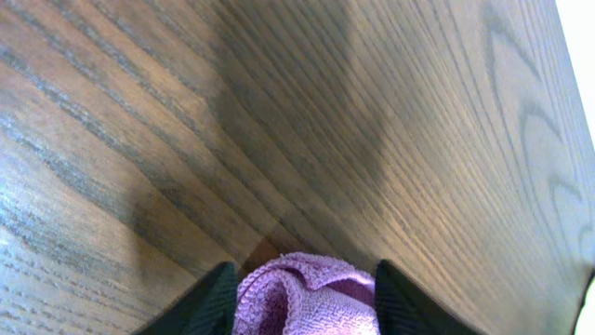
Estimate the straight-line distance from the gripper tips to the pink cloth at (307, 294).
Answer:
The pink cloth at (307, 294) is 0.019 meters away.
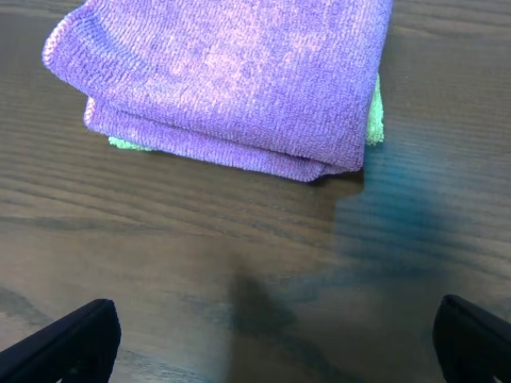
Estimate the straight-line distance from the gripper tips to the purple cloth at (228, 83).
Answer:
The purple cloth at (228, 83) is 0.099 meters away.
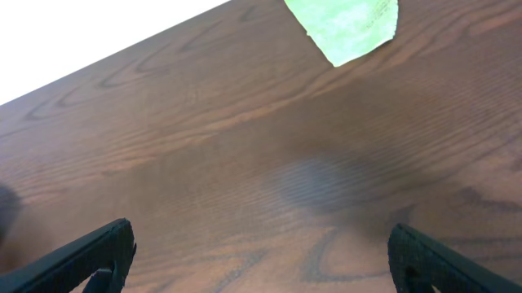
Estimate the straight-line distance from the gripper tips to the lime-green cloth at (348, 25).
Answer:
The lime-green cloth at (348, 25) is 0.412 meters away.
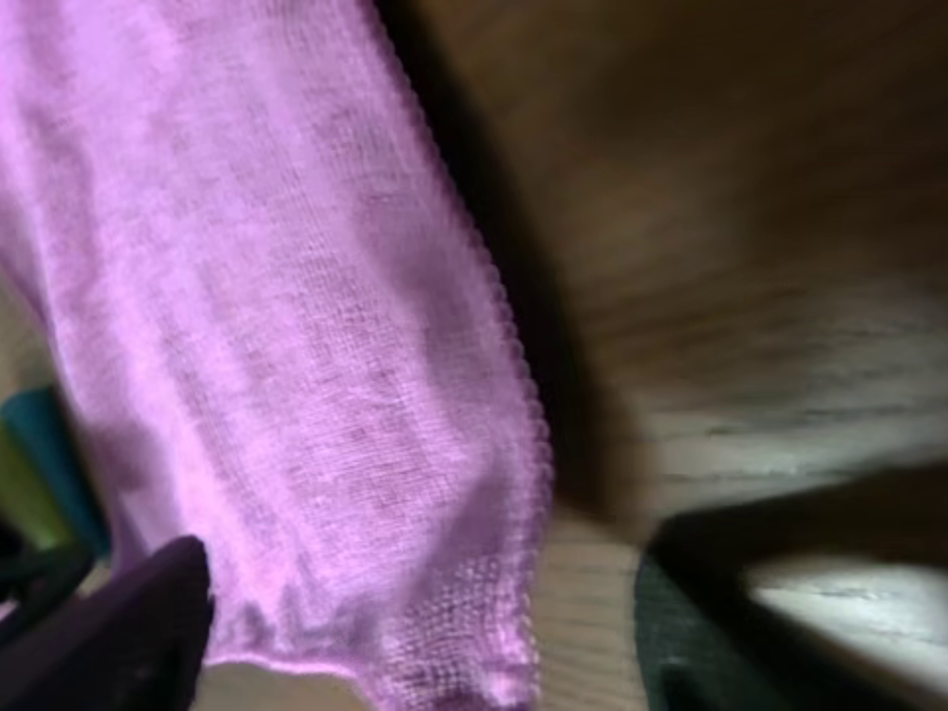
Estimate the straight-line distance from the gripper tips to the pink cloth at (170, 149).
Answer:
The pink cloth at (170, 149) is 0.128 meters away.
